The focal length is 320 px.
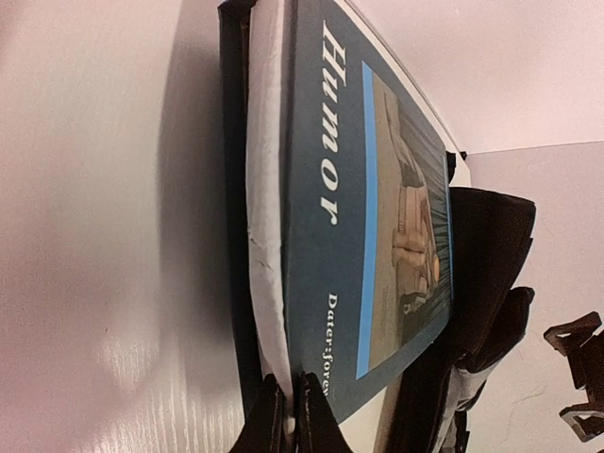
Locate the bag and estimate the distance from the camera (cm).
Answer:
[491, 256], 28.4 cm

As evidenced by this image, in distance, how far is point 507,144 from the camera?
0.660 meters

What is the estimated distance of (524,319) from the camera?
248 mm

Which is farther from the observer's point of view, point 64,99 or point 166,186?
point 166,186

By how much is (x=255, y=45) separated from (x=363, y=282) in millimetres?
95

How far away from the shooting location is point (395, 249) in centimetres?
15.6

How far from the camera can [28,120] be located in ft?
0.228

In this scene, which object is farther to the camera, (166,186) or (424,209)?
(424,209)

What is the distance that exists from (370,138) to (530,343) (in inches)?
30.98

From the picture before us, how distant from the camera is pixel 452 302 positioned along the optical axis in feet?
0.905

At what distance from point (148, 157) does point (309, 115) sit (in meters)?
0.057

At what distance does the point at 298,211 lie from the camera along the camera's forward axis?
0.297 feet

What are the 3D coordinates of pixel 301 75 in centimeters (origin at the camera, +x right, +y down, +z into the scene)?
(0.2, -4.4, 9.2)

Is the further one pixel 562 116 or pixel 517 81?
pixel 562 116

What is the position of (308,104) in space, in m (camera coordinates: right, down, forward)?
(0.004, -0.036, 0.095)

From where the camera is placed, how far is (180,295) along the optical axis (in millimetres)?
110

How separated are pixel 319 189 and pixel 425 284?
0.459ft

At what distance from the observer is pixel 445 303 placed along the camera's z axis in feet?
0.836
